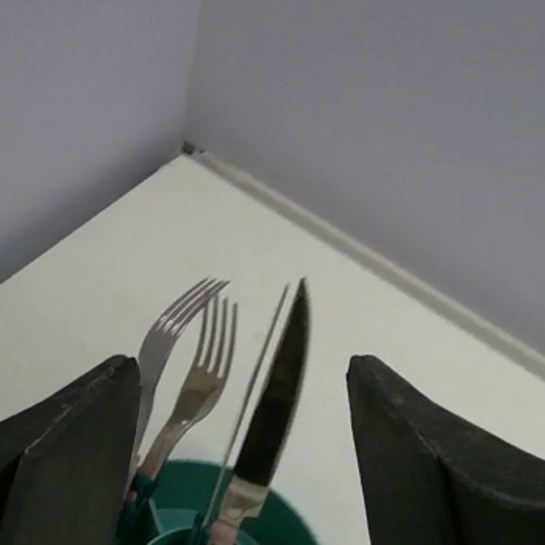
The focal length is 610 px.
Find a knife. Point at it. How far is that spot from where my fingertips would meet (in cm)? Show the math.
Where the fingertips would meet: at (241, 366), depth: about 14.9 cm
Knife: at (269, 427), depth: about 24.6 cm
Forward = object depth - fingertip depth = 24.6 - 14.9 = 9.7 cm
Right of the fingertips: about 0.7 cm
Down from the fingertips: about 3.5 cm
Total distance = sqrt(forward^2 + right^2 + down^2) = sqrt(9.7^2 + 0.7^2 + 3.5^2) = 10.3 cm
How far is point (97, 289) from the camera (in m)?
0.499
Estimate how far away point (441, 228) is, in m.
0.570
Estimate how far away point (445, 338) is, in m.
0.564
